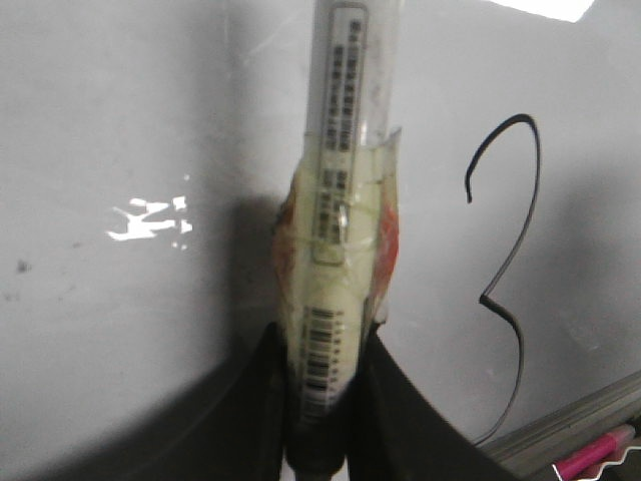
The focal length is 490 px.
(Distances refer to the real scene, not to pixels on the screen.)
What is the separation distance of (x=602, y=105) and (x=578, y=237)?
0.169 feet

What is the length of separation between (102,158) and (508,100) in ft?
0.410

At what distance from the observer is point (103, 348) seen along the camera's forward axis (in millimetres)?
102

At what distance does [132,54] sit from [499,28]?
11.3cm

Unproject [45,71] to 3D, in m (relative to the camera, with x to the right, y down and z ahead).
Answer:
(-0.051, -0.027, 0.092)

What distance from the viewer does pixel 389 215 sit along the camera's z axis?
0.086 m

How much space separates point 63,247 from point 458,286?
0.114m

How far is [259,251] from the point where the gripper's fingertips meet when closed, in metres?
0.030

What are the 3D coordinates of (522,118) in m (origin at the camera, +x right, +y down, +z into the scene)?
(0.067, -0.034, 0.167)

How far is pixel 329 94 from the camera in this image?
78mm

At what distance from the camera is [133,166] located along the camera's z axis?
101 millimetres

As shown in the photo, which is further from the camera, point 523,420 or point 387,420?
point 523,420

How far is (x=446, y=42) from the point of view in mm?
145

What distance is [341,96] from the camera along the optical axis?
0.077 metres

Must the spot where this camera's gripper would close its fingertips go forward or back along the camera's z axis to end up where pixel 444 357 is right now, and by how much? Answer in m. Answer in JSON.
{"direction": "forward", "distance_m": 0.043}

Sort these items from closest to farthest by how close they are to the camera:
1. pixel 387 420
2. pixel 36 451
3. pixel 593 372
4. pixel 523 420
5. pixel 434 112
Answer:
pixel 387 420 → pixel 36 451 → pixel 434 112 → pixel 523 420 → pixel 593 372

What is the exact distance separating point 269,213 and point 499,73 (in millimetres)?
91

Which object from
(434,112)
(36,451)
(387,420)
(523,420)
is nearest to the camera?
(387,420)

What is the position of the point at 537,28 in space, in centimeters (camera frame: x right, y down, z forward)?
(7.2, -6.4, 16.6)

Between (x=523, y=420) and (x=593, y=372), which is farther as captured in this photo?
(x=593, y=372)

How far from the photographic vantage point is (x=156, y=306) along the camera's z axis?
0.352ft

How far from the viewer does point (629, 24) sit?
196mm

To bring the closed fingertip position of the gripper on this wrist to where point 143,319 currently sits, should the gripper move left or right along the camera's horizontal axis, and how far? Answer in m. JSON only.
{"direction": "left", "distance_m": 0.038}

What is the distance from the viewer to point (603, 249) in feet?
0.675

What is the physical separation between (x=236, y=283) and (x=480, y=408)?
0.105 m

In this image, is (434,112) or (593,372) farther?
(593,372)

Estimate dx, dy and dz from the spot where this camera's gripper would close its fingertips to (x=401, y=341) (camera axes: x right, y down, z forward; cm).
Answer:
(2.4, 0.3, 3.2)
